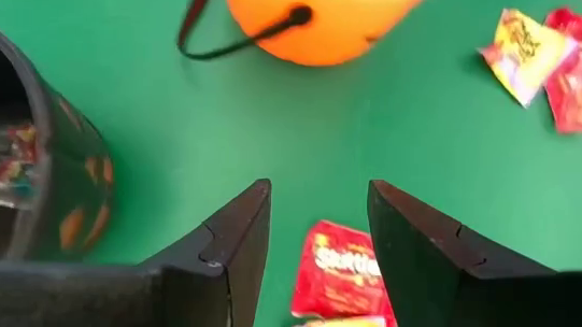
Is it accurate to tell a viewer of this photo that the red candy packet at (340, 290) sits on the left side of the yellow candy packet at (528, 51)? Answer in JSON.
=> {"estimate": "yes"}
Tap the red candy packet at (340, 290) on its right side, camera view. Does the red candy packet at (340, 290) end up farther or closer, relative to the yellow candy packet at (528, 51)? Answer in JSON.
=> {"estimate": "farther"}
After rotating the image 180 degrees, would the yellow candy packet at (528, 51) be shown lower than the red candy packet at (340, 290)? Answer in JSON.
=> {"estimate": "yes"}
